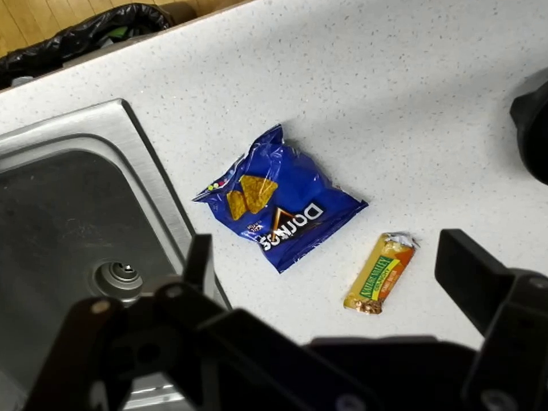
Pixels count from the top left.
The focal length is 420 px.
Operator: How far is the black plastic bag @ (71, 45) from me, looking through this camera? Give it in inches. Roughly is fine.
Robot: 32 inches
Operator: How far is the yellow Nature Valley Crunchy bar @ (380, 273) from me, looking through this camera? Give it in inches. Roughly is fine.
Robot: 20 inches
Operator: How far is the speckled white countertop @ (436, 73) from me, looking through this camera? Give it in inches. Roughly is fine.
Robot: 16 inches
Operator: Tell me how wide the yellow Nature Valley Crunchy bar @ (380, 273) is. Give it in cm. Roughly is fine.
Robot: 4 centimeters
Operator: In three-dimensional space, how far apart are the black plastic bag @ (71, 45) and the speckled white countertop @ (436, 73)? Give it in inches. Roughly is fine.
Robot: 27 inches
